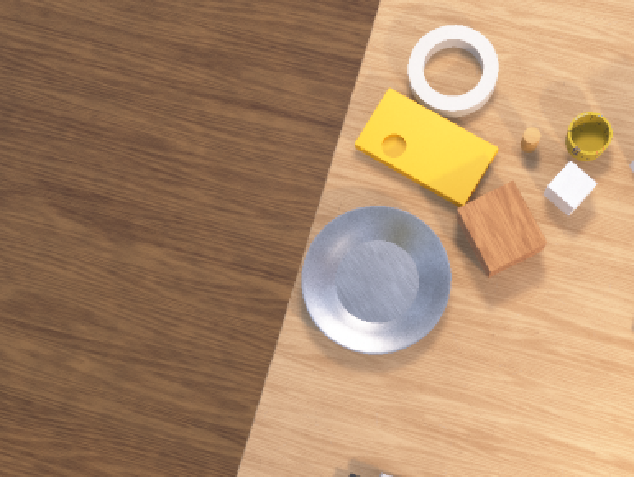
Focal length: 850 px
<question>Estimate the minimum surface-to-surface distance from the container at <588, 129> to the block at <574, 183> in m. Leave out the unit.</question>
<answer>0.018</answer>
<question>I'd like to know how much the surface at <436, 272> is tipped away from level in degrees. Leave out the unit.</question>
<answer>30</answer>
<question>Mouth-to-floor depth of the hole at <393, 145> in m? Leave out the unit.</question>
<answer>0.009</answer>
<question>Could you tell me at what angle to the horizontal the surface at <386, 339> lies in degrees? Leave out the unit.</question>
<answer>30</answer>
